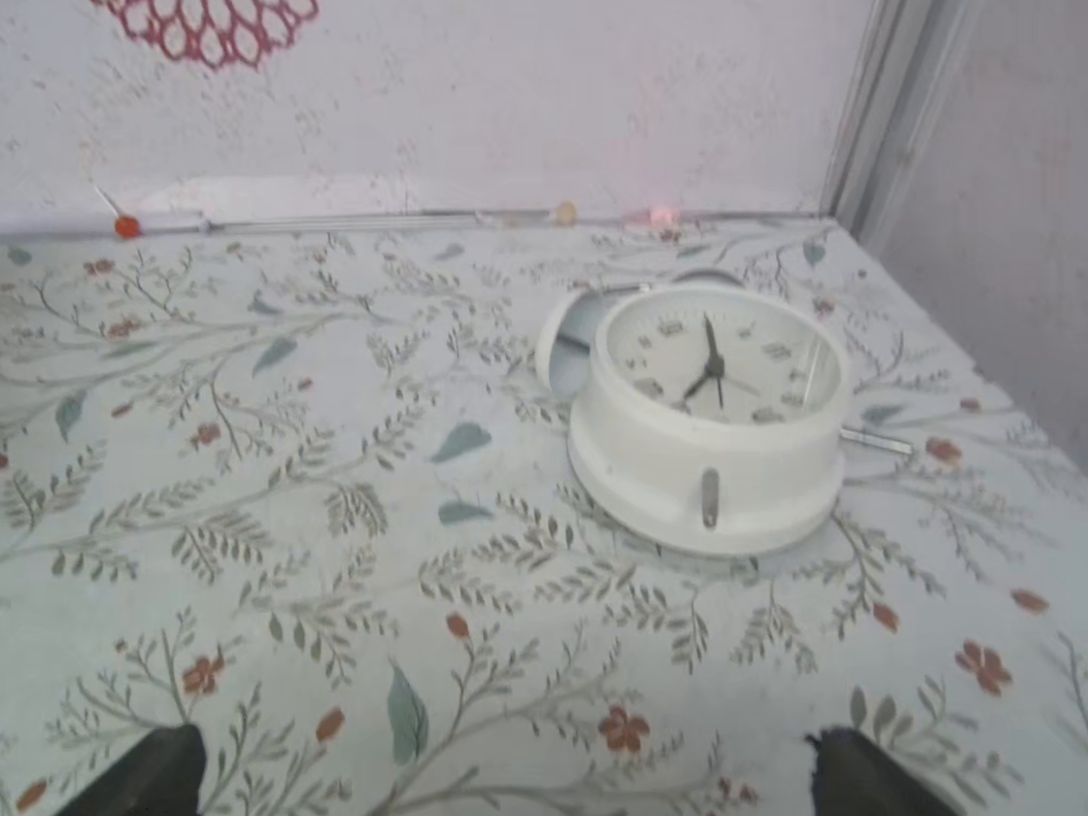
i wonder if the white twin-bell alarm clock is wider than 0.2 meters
nope
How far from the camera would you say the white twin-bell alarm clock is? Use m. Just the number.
0.273
